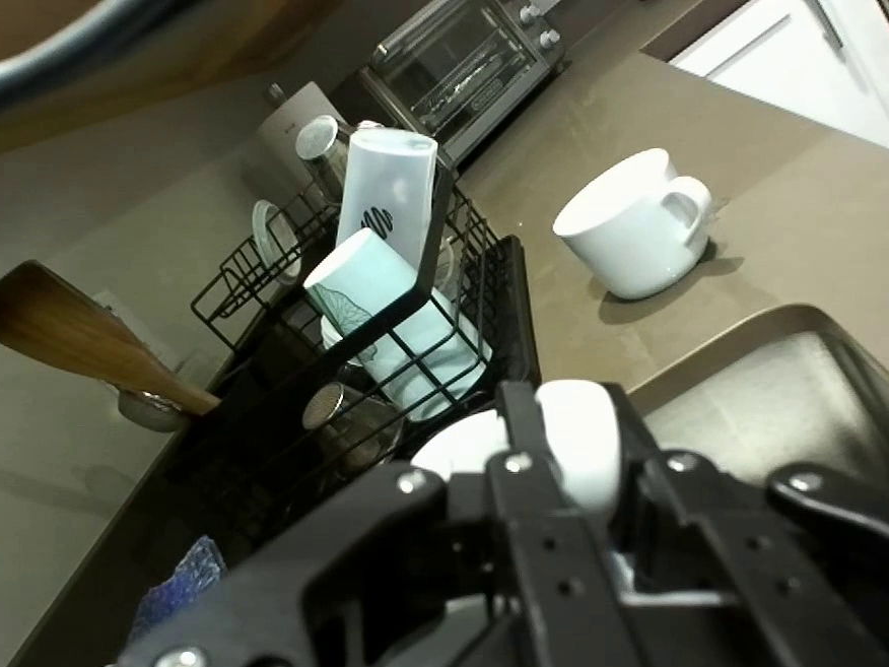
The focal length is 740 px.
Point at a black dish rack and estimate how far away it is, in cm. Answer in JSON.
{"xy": [257, 468], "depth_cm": 59.9}
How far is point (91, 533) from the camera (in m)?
0.621
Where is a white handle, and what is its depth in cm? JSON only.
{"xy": [685, 186], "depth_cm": 46.6}
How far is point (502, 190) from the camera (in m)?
1.124
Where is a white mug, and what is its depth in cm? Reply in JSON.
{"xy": [631, 221], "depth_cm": 48.4}
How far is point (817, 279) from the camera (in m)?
0.403
